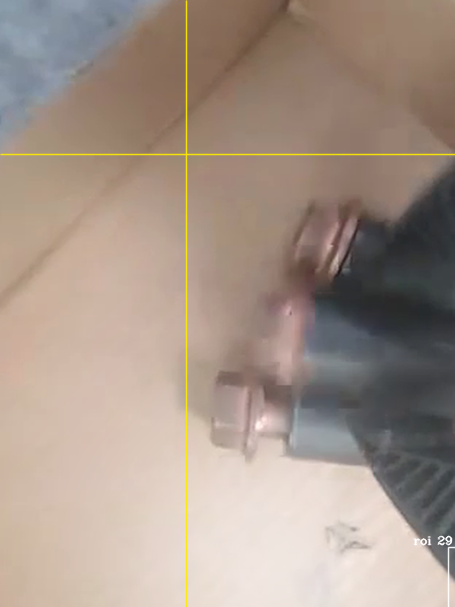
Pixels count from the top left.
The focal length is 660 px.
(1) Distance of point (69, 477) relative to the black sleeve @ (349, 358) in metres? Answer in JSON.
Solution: {"estimate_m": 0.071}
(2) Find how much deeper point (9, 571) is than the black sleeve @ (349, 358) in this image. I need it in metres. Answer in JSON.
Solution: {"estimate_m": 0.029}
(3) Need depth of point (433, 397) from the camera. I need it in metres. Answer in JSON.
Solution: {"estimate_m": 0.116}
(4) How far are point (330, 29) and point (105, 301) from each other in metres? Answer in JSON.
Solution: {"estimate_m": 0.085}
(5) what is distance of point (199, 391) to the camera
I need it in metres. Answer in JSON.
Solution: {"estimate_m": 0.151}
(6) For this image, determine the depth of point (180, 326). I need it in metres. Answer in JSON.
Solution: {"estimate_m": 0.153}
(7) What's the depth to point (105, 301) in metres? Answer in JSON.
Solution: {"estimate_m": 0.156}
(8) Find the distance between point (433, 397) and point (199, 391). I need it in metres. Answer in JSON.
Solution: {"estimate_m": 0.057}
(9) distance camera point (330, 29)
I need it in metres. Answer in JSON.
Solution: {"estimate_m": 0.163}
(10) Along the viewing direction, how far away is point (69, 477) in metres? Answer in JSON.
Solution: {"estimate_m": 0.149}
